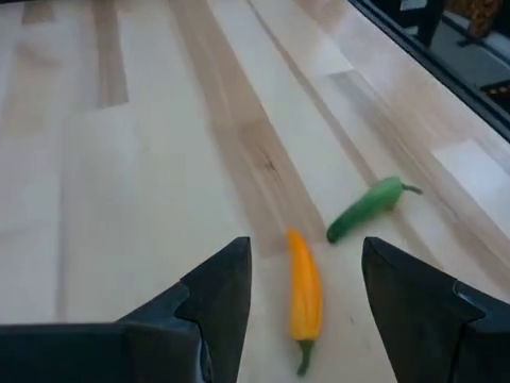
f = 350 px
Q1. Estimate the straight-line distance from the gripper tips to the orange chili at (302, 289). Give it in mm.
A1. Measured from the fingertips, the orange chili at (302, 289) is 53 mm away.

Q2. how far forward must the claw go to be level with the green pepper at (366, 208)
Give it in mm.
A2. Projected onto the approach axis, the distance from the fingertips to the green pepper at (366, 208) comes to 76 mm.

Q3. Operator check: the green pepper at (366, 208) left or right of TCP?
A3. Relative to the gripper, the green pepper at (366, 208) is on the right.

